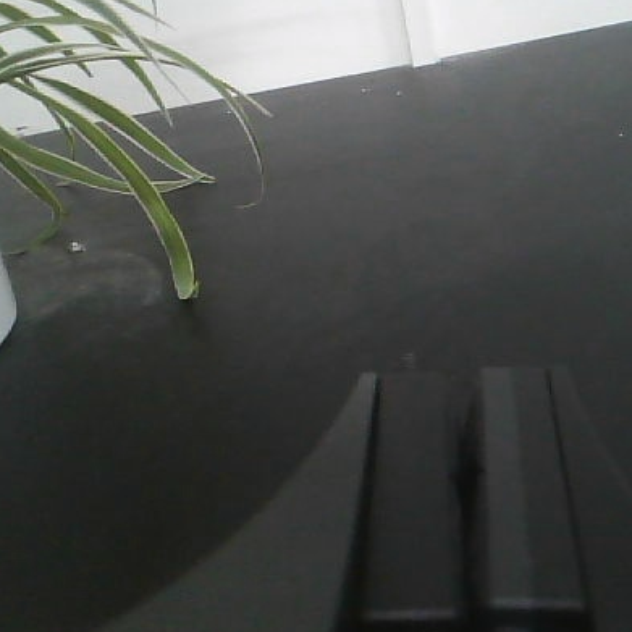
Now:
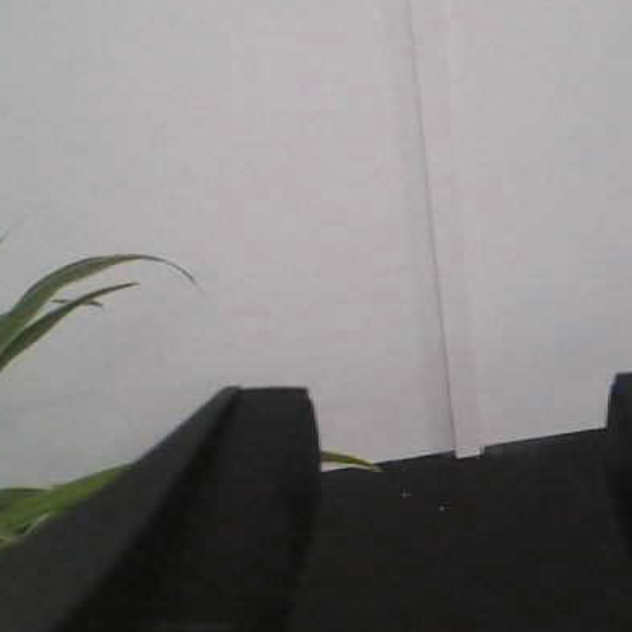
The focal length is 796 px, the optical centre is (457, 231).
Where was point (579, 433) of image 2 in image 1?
[531, 43]
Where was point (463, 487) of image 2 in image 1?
[420, 84]
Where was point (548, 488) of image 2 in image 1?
[500, 75]
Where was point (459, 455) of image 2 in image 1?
[416, 64]
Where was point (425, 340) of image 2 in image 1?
out of view
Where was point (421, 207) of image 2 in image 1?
out of view
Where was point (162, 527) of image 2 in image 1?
on the gripper
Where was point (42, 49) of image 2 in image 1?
out of view
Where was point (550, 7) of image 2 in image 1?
out of view
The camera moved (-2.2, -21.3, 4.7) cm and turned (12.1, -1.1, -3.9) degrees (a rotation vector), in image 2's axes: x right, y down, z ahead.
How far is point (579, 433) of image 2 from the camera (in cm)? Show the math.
In image 1: (531, 43)
Lens distortion: small
Without the rotation = (531, 43) rotated by (-12.1, 1.1, 3.9) degrees = (551, 220)
Disparity in y = 220 - 433 = -213 px
Pixels from centre = 220 - 231 = -11 px
Depth = (focal length * move down - pixels from centre * move ahead) / disparity = (796 * (-21.3) - (-11) * 4.7) / (-213) = (-16954.8 - (-51.7)) / (-213) = -16903.1 / (-213) = 79.4 cm
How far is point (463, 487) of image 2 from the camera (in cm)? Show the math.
In image 1: (420, 84)
Lens distortion: small
Without the rotation = (420, 84) rotated by (-12.1, 1.1, 3.9) degrees = (440, 252)
Disparity in y = 252 - 487 = -235 px
Pixels from centre = 252 - 231 = 21 px
Depth = (focal length * move down - pixels from centre * move ahead) / disparity = (796 * (-21.3) - 21 * 4.7) / (-235) = (-16954.8 - 98.7) / (-235) = -17053.5 / (-235) = 72.6 cm
